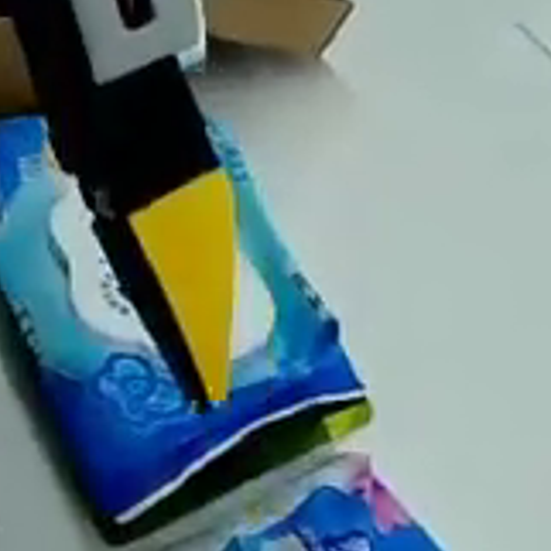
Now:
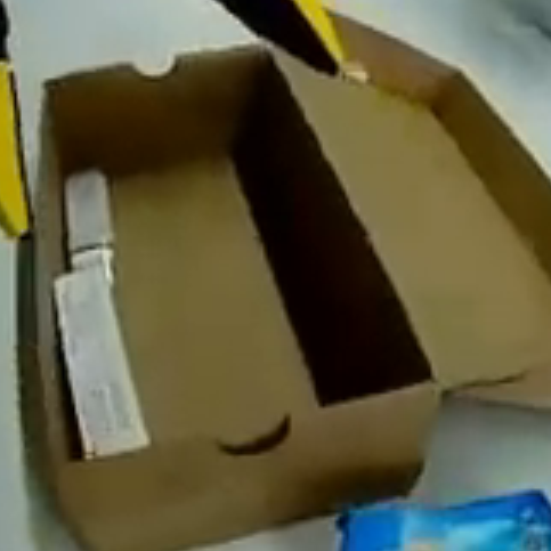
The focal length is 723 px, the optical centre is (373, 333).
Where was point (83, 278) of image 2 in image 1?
out of view
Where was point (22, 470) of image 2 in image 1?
out of view
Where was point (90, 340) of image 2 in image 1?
out of view
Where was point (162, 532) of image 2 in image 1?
out of view
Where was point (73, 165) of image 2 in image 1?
out of view
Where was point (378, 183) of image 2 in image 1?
out of view
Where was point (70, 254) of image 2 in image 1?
out of view
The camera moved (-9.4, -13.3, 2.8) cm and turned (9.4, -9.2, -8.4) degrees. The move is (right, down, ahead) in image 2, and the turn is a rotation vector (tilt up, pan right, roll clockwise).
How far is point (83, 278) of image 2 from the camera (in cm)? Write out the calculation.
In image 1: out of view, so can't triangulate
Estimated depth: about 33.3 cm
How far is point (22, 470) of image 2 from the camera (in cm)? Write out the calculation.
In image 1: out of view, so can't triangulate
Estimated depth: about 33.1 cm
